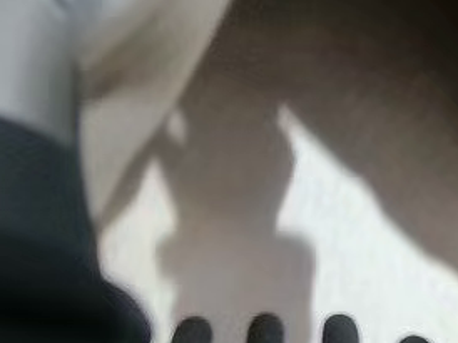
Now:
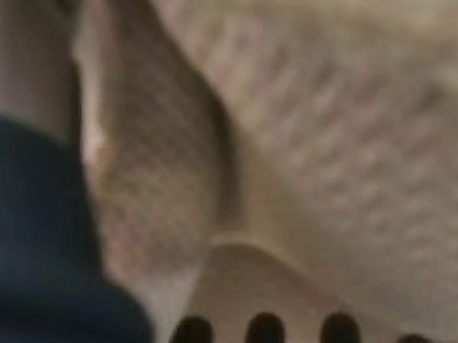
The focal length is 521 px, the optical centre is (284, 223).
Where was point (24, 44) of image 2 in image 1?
on the gripper
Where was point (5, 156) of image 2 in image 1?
on the gripper
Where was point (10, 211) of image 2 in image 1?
on the gripper
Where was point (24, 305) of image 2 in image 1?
on the gripper
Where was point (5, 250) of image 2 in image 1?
on the gripper
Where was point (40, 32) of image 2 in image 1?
on the gripper
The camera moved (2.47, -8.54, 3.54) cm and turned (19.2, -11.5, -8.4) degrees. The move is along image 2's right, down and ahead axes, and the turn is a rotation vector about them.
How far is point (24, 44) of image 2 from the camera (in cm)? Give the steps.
In image 1: it moves with the camera, so can't triangulate
Depth: about 7.3 cm
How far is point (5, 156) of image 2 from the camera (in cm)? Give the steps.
In image 1: it moves with the camera, so can't triangulate
Depth: about 6.2 cm
